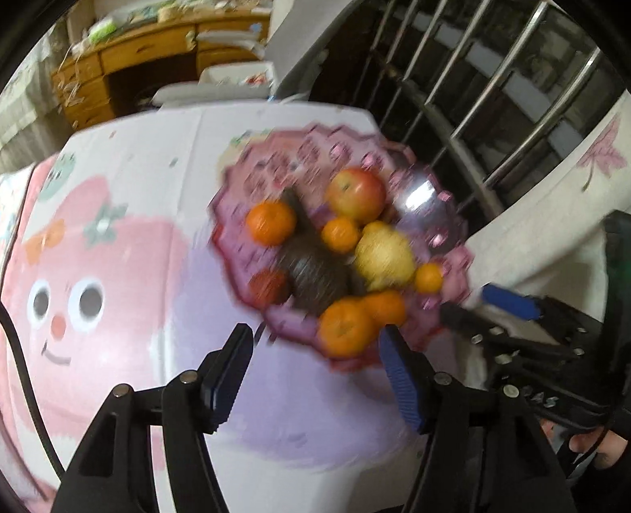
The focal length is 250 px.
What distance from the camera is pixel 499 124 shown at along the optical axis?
27.9 cm

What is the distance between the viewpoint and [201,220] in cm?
27.0

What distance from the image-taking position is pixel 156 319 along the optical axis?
0.212 meters

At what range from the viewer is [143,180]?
0.909 ft

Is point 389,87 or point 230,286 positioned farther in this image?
point 389,87

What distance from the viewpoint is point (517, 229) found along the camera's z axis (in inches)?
6.69

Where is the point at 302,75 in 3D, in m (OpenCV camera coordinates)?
(-0.028, -0.418, 0.462)

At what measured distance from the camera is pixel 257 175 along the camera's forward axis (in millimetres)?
248

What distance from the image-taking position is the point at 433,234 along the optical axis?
0.281 metres

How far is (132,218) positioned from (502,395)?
368 millimetres

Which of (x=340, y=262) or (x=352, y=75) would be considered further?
(x=352, y=75)

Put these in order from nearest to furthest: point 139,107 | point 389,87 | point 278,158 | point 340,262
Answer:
point 340,262 → point 278,158 → point 389,87 → point 139,107

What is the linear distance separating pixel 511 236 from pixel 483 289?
2.30 inches

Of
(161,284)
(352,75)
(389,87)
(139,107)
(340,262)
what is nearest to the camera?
(340,262)

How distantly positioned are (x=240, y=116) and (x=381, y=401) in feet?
1.514

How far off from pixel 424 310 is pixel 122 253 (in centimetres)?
34.0

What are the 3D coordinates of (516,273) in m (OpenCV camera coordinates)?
(0.188, 0.014, 0.176)

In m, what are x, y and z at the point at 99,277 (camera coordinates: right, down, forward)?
(-0.255, 0.021, 0.211)

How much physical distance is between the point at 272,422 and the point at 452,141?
50.7 cm

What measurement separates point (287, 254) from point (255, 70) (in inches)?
32.64

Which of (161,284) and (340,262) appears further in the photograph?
(161,284)

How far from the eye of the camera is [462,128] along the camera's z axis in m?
0.349

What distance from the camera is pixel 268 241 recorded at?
0.214 m
